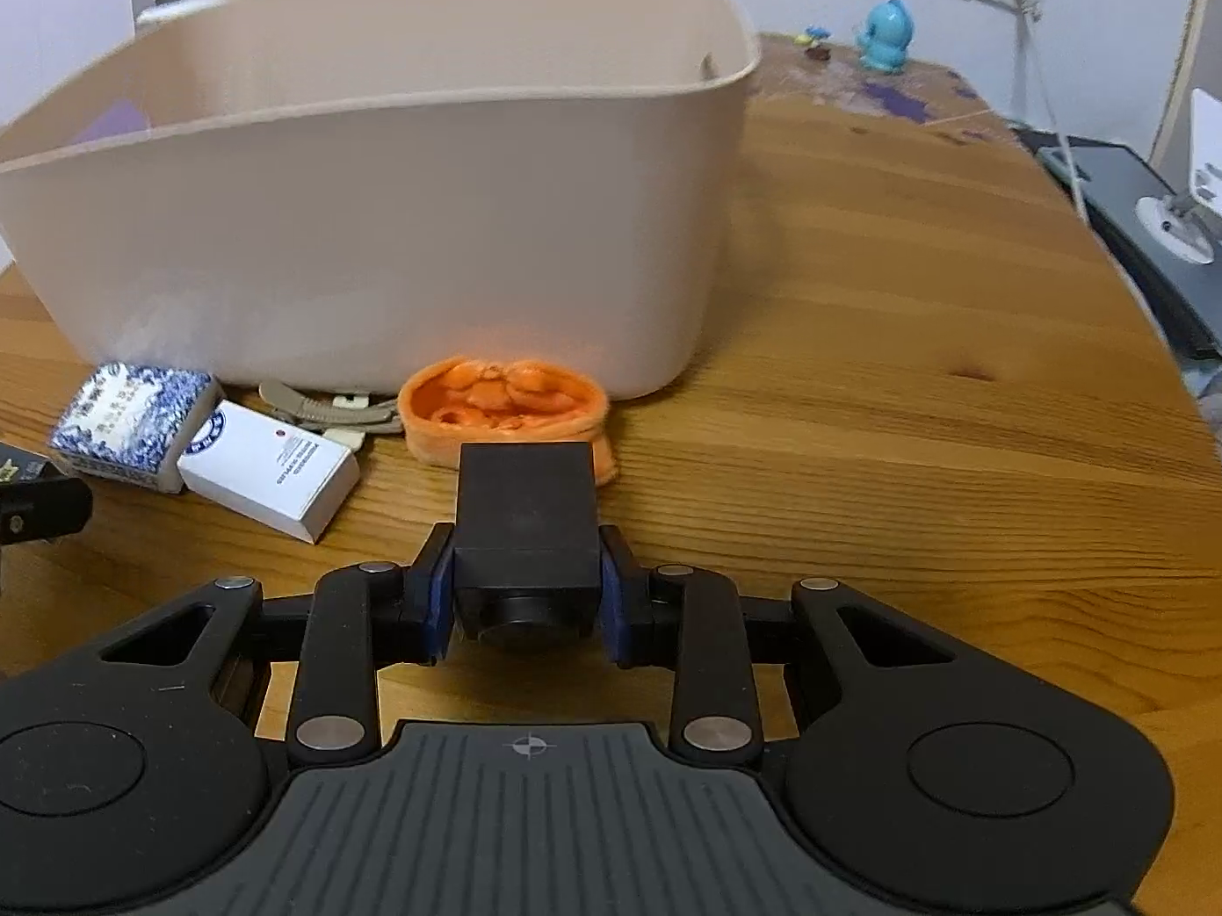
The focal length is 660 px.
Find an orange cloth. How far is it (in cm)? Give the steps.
Position in the image: (456, 402)
Edge pixels: (397, 403), (604, 426)
Apparent span = sqrt((604 - 397)^2 + (426 - 403)^2) = 208 px
Real span ≈ 6.3 cm
Distance from the camera = focal length * real span / apparent span = 660 * 6.3 / 208 = 20.0 cm
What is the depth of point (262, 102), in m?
0.34
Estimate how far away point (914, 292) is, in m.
0.27
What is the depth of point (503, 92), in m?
0.14
